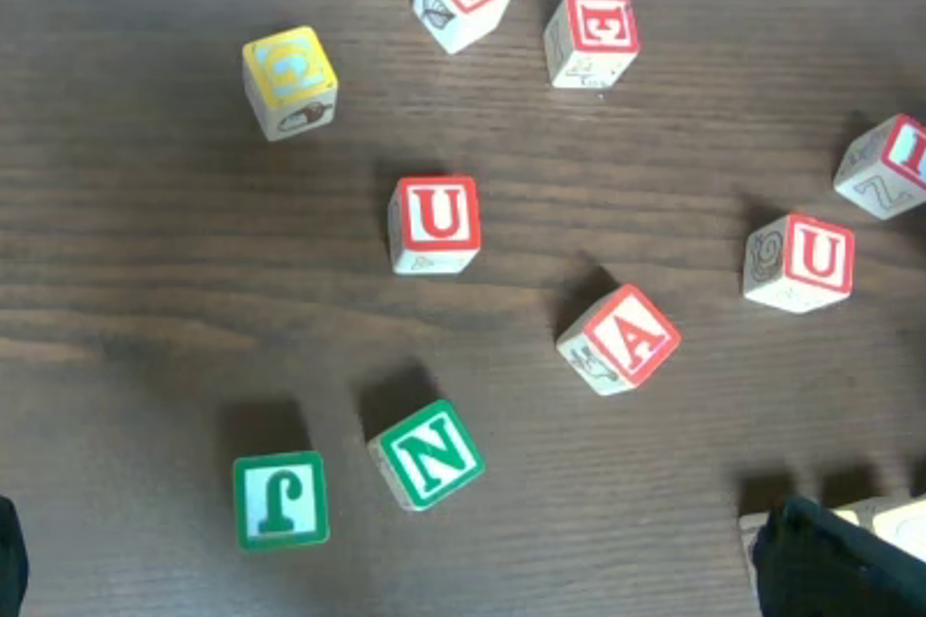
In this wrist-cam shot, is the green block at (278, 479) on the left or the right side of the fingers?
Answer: Left, as far as I can tell.
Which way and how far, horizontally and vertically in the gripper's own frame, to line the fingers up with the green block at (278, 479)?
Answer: It's 3.5 centimetres to the left and 10.0 centimetres down in the gripper's frame.
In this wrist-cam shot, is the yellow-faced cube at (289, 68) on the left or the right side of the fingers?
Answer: Left, as far as I can tell.
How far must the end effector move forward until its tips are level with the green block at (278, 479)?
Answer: Around 12.6 centimetres to go.
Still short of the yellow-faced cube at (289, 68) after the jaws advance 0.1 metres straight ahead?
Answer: Yes
